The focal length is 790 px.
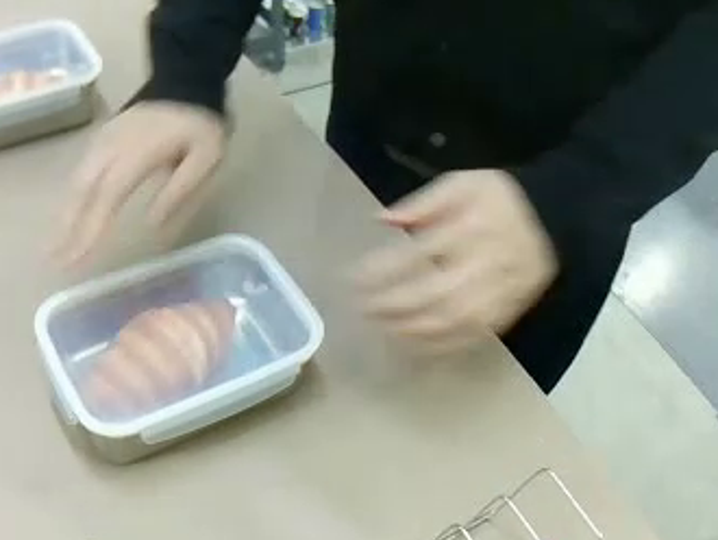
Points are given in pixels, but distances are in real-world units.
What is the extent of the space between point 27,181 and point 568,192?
487 mm

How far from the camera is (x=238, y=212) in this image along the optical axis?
71.9 cm

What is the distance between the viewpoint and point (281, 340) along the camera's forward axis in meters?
0.596

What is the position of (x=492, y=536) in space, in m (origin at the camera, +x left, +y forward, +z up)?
(-0.100, 0.540, -0.189)

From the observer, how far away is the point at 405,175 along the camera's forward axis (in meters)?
0.847

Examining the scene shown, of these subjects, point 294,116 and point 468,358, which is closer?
point 468,358

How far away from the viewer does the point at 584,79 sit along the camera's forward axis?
2.085ft

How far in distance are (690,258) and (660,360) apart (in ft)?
1.438

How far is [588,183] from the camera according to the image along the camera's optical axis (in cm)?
54.5

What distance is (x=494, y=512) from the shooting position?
0.554 metres

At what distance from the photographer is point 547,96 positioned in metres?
0.663

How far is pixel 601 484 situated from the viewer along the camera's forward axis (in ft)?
1.927

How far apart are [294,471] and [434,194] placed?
0.715ft

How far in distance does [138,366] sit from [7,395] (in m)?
0.110

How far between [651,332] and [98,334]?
1668 mm

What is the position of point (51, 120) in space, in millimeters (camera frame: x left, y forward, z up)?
(301, 731, 152)

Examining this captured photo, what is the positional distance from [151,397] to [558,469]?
0.315 m

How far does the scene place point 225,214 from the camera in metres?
0.713

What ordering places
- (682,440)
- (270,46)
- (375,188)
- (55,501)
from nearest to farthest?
1. (55,501)
2. (375,188)
3. (682,440)
4. (270,46)

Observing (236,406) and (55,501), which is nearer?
(55,501)

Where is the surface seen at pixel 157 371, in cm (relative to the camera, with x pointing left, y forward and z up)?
(14.0, 53.6, -7.1)

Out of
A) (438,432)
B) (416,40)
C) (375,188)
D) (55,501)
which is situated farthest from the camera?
(375,188)

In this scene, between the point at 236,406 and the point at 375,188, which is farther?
the point at 375,188
